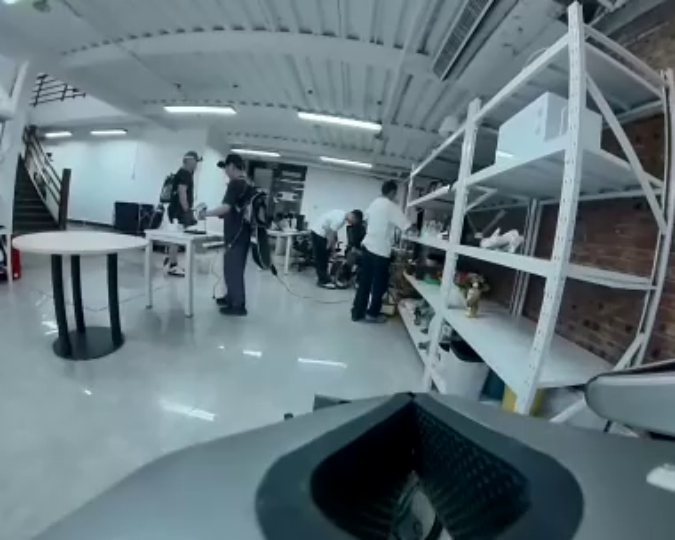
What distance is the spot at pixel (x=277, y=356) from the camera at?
2.027 m

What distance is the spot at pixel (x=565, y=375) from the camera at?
0.719 m

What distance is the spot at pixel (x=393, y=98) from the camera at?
3.198 m

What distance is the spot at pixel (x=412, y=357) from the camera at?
2.123 m

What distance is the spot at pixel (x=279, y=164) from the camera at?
5.496 m

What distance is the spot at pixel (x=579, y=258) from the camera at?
1.095 m

